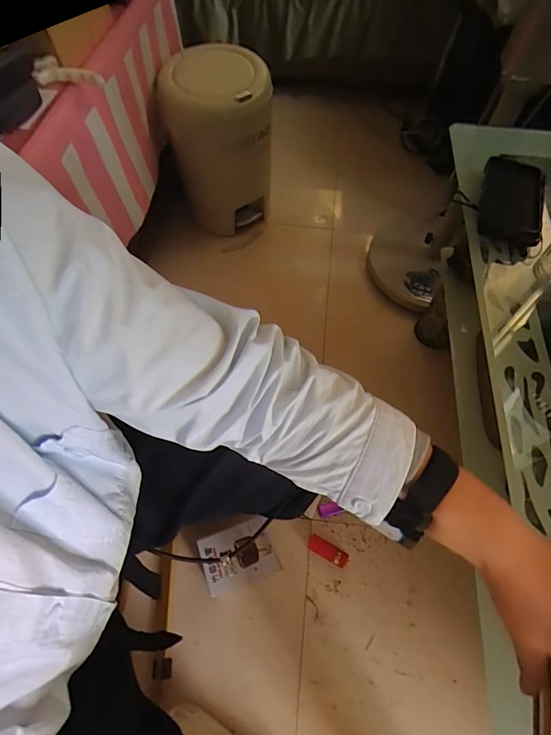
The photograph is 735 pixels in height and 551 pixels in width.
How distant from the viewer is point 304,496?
0.424 meters

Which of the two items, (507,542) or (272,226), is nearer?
(507,542)

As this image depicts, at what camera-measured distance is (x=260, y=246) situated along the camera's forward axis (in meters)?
1.060

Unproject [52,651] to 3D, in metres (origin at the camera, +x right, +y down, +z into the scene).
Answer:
(-0.137, 0.174, 0.244)

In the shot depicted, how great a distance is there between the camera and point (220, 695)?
619 millimetres

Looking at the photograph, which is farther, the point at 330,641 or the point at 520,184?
the point at 330,641

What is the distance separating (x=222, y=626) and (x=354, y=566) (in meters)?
0.245

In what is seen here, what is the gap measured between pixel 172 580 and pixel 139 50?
96.9cm

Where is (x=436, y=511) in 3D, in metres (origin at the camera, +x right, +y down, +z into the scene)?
(0.116, 0.103, 0.285)

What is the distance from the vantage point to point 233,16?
3.611ft

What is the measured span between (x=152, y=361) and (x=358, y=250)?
38.21 inches

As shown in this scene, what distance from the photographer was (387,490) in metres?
0.286

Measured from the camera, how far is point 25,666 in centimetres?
23.4

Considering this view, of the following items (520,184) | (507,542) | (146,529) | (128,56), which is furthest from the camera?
(128,56)

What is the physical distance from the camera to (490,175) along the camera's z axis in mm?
539

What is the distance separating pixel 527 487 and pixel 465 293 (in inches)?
16.87

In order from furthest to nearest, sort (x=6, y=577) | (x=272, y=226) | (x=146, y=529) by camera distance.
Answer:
(x=272, y=226) → (x=146, y=529) → (x=6, y=577)

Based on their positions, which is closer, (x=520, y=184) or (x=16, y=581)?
(x=16, y=581)

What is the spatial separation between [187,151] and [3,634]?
0.956 m

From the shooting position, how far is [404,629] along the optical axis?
65.9 centimetres

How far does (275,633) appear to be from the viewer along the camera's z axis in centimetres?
65.7

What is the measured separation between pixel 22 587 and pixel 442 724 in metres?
0.687

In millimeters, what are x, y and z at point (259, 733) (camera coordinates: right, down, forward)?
(-24, 554, 601)
